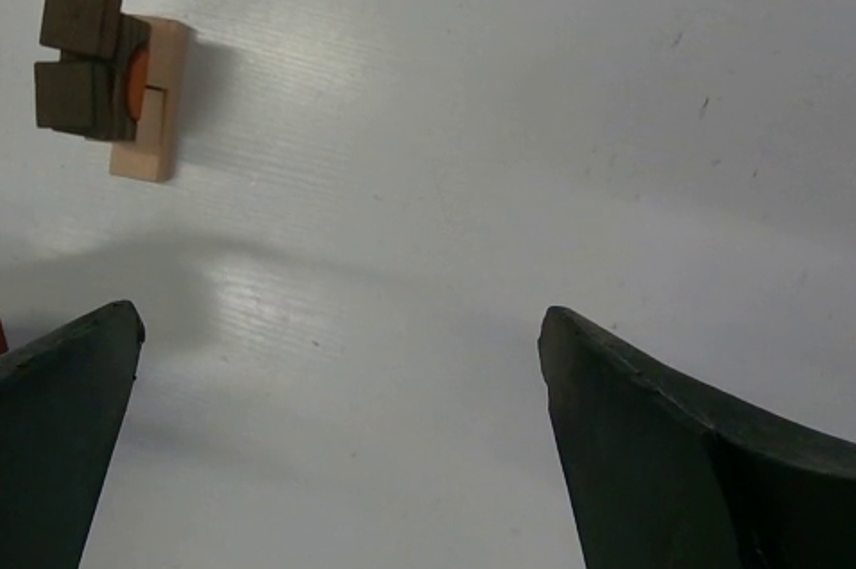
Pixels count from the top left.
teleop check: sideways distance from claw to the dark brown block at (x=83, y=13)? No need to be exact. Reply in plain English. It comes to 0.12 m to the left.
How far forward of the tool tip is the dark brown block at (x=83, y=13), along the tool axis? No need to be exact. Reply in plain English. Approximately 0.19 m.
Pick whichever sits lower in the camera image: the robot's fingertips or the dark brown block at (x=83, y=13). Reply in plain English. In the camera image, the robot's fingertips appear lower than the dark brown block at (x=83, y=13).
